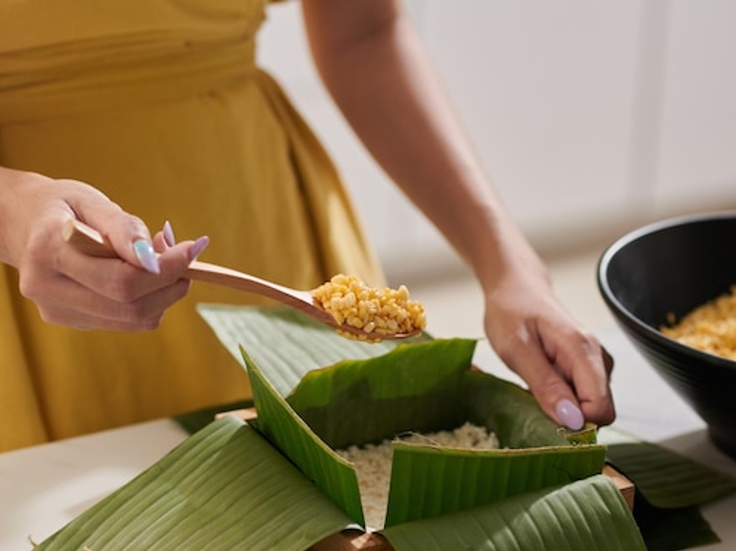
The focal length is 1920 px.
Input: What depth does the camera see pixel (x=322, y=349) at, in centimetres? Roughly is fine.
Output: 119 cm
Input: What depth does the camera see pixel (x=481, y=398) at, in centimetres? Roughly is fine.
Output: 113 cm
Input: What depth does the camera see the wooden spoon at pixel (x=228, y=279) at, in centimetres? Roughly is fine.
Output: 99 cm
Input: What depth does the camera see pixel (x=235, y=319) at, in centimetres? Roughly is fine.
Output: 121 cm
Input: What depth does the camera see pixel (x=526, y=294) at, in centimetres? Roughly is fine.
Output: 119 cm
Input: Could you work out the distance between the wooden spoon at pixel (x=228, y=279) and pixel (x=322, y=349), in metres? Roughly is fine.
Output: 0.21 m
